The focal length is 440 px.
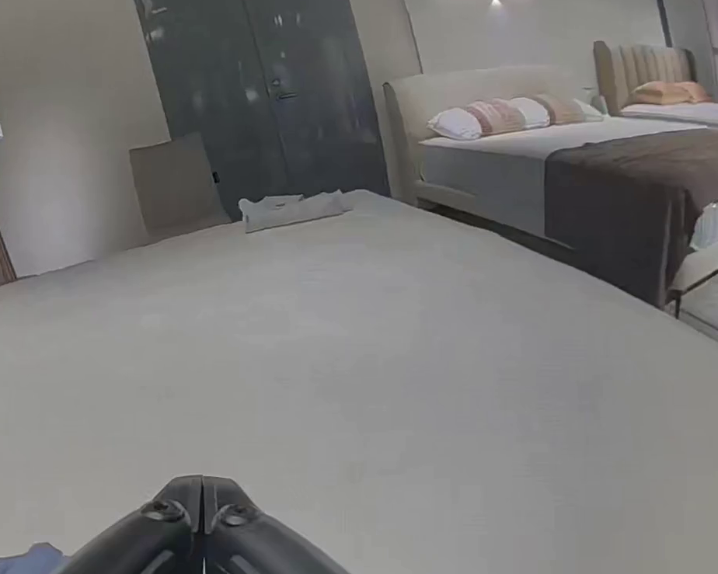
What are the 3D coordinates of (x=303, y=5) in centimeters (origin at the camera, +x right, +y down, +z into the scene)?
(-25.4, -193.0, 266.3)

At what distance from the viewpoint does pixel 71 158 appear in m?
2.374

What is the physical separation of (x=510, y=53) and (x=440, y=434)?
3.728 metres

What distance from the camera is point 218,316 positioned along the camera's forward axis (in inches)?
27.61

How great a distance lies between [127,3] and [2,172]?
144.8 cm

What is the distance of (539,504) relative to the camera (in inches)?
12.24

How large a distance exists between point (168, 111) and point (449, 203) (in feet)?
6.246

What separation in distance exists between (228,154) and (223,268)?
2.109 metres

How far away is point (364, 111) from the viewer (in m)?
3.048

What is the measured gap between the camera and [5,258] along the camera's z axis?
2.295 metres

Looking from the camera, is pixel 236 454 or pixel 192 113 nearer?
pixel 236 454

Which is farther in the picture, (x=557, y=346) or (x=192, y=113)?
(x=192, y=113)

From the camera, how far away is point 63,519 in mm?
301

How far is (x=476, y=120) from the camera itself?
2.719 meters

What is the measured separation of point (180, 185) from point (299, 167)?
48.17 inches

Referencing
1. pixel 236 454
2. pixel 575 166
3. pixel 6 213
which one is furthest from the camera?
pixel 6 213

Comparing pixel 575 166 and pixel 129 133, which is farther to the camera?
pixel 129 133

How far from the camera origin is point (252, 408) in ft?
1.519

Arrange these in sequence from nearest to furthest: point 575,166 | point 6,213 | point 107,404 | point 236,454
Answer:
point 236,454, point 107,404, point 575,166, point 6,213

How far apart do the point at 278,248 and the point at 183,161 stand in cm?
120.8

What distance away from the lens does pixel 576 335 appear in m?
0.526

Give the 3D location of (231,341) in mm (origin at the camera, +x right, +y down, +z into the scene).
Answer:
(-181, 79, 616)

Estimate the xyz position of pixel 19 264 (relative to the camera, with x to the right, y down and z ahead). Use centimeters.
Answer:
(-229.9, -16.6, 239.9)
